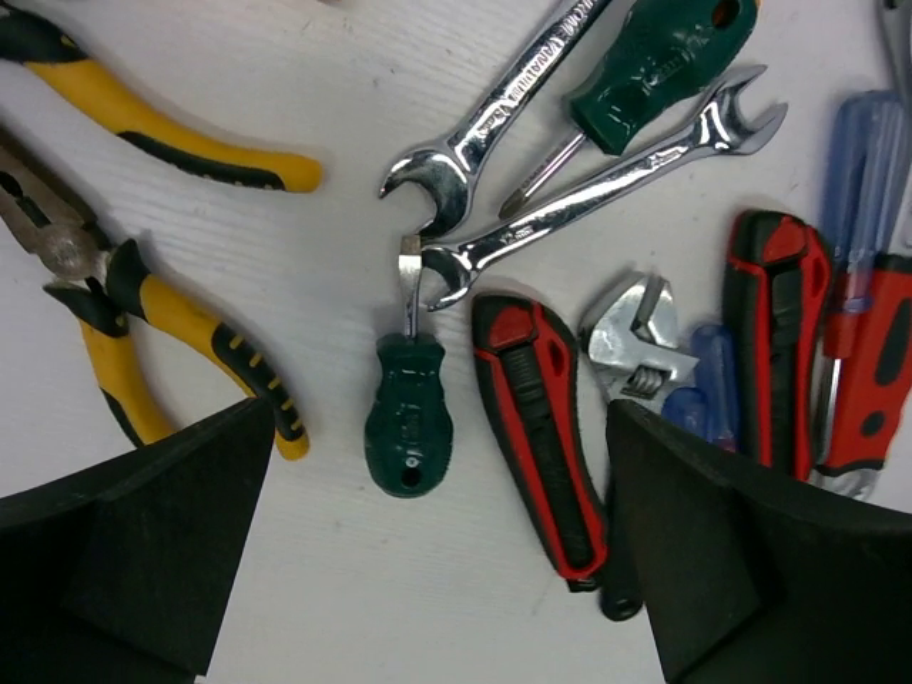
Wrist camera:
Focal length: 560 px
> From the fingertips, how far forward (along the gripper axis) is the stubby green screwdriver near (673, 49)? Say it as you would aloud.
nine centimetres
> my fingertips and the pliers near (106, 284), less than 6 centimetres apart? (Y/N)
N
> which way to nudge the arm for the stubby green screwdriver near (673, 49), left or right
right
